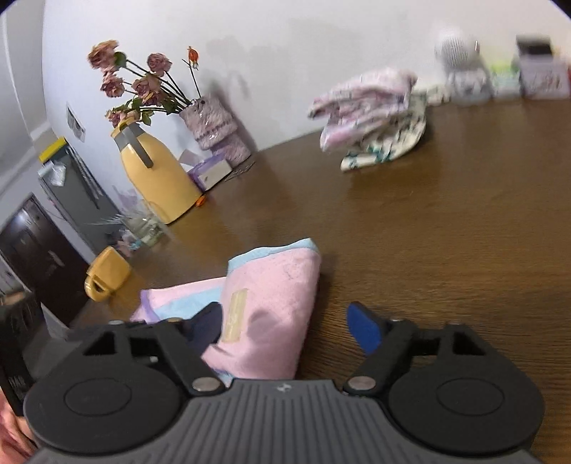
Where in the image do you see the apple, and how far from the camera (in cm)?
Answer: I can't find the apple in this picture.
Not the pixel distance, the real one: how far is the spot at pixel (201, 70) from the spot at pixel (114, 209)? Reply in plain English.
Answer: Estimated: 246.6 cm.
